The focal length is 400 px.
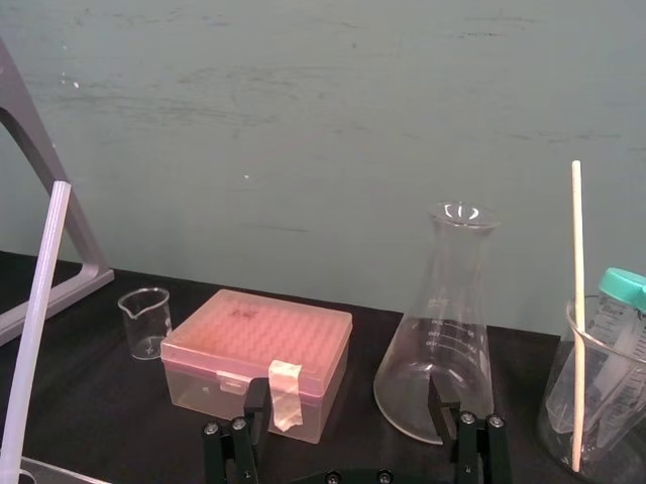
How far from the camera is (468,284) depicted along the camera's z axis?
0.24m

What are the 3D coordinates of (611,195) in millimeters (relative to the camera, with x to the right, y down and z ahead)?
(399, -75, 553)

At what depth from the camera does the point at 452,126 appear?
570 mm

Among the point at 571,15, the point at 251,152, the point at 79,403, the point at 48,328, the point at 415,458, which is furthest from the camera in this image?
the point at 251,152

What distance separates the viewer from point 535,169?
564mm

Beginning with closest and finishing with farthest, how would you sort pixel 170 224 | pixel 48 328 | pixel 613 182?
pixel 48 328
pixel 613 182
pixel 170 224

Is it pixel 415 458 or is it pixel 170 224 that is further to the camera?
pixel 170 224

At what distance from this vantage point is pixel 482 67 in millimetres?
533

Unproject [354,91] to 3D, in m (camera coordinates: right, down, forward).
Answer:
(0.041, -0.232, 0.585)

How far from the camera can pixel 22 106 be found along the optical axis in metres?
0.33

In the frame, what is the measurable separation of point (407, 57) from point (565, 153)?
0.26m

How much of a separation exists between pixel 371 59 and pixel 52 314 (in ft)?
1.65

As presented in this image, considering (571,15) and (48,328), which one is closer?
(48,328)

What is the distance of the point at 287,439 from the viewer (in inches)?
10.30

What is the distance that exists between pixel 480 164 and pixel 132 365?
1.677 feet

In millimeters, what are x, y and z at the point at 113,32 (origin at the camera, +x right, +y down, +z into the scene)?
(-346, -351, 638)

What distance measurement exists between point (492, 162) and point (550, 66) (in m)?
0.14

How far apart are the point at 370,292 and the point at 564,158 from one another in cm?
36.1

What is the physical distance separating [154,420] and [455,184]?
502 millimetres

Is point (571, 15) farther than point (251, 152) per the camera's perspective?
No

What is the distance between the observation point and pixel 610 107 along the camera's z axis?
1.688ft

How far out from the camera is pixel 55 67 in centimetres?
68.6

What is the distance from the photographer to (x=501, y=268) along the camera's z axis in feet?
2.07
